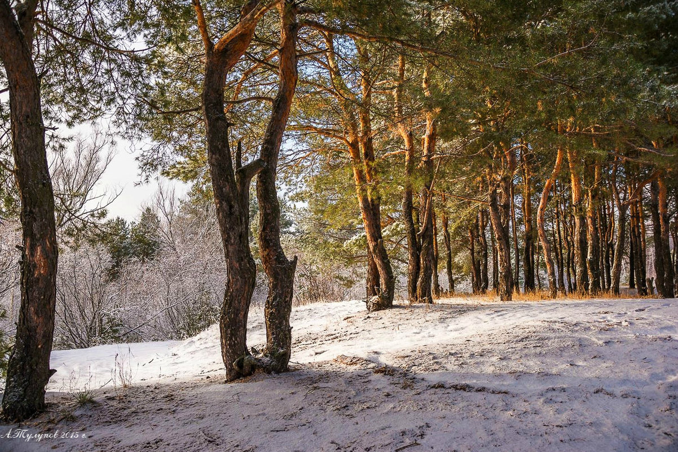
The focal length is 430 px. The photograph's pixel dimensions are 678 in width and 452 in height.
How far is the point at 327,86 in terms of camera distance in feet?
28.7

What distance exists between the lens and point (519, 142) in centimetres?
1367

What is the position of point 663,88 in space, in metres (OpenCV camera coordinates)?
(5.73, -2.42, 7.62)

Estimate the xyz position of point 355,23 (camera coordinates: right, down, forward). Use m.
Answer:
(0.22, -2.70, 5.75)

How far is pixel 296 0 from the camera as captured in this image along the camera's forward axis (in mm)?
5832

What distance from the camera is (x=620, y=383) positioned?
366cm

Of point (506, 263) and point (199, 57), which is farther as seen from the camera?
point (506, 263)

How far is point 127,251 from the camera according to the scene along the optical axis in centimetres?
2620

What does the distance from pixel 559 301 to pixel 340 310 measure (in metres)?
5.46

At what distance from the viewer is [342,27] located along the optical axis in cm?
611

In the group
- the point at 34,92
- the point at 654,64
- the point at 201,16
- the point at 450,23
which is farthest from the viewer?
the point at 654,64

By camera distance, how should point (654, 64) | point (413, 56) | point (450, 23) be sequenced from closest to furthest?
point (413, 56)
point (450, 23)
point (654, 64)

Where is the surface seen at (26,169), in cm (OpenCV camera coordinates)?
(-304, -55, 419)

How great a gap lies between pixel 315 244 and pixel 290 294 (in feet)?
45.4

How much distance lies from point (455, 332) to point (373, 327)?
2190 mm

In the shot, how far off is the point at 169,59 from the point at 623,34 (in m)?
7.47

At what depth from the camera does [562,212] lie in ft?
64.4

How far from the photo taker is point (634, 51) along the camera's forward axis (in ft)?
29.2

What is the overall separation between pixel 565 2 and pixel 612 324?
5263 mm

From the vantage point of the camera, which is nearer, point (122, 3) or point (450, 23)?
point (122, 3)

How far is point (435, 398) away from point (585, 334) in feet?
8.80

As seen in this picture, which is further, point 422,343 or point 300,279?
point 300,279

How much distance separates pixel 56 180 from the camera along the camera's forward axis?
11.5 metres
